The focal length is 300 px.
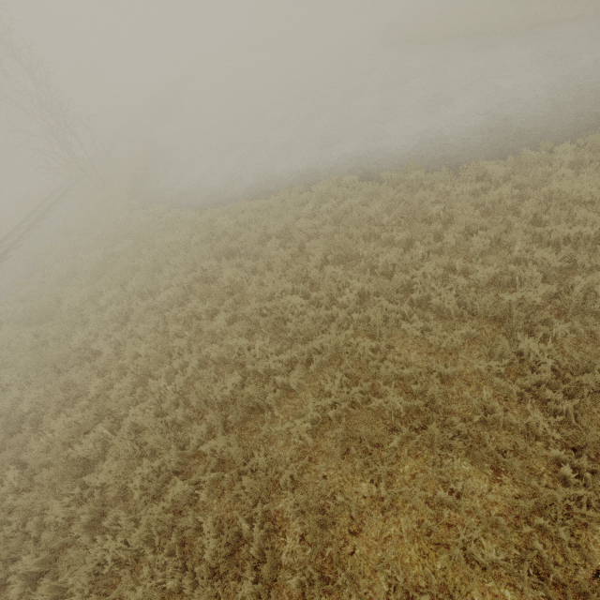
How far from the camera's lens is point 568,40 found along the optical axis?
44.9 feet

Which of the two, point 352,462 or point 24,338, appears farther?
point 24,338

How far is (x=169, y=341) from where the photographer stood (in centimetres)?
729

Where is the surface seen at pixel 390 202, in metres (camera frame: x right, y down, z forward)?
(2.49, -2.67, 8.24)

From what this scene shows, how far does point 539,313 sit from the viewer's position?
5203mm

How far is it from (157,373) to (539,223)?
950 centimetres

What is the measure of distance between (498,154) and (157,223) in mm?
12500

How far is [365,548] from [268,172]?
544 inches

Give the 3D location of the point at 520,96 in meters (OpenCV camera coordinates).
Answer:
(8.46, -7.81, 11.49)

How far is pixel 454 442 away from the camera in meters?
4.19

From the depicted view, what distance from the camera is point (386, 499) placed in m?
4.07

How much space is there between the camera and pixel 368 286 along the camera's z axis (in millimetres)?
6758

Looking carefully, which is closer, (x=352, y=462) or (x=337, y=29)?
(x=352, y=462)

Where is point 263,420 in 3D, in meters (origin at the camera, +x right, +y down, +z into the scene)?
(-0.68, 2.26, 5.62)

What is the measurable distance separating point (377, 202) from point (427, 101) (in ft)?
31.5

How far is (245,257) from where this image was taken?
8.96 m

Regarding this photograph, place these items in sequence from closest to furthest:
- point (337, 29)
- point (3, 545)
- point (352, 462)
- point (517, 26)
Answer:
1. point (352, 462)
2. point (3, 545)
3. point (517, 26)
4. point (337, 29)

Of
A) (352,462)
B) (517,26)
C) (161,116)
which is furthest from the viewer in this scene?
(161,116)

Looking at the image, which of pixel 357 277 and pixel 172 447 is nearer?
pixel 172 447

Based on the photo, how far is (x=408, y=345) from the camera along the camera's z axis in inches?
227

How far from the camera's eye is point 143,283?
9.49m
